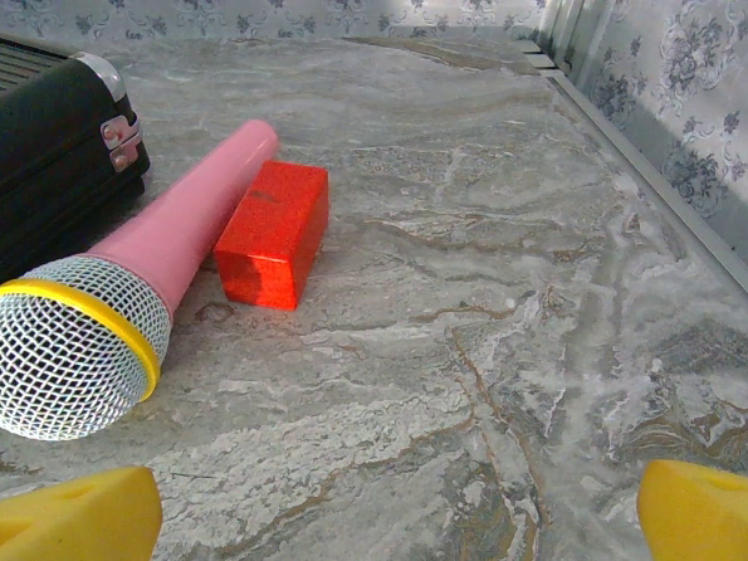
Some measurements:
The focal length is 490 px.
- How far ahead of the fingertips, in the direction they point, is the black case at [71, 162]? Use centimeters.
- 12.1 centimeters
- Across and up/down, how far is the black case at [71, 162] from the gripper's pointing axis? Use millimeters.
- Left by 124 millimeters, up by 41 millimeters
